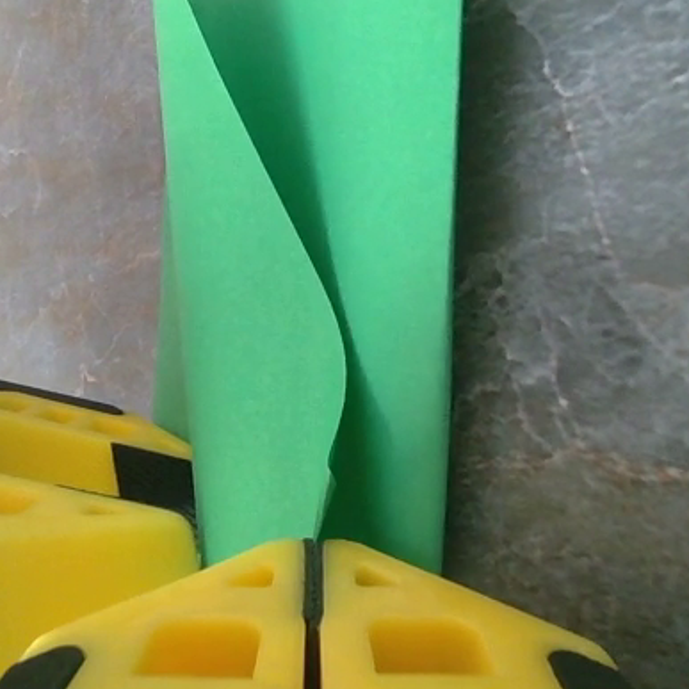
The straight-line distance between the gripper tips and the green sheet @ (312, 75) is seven centimetres.
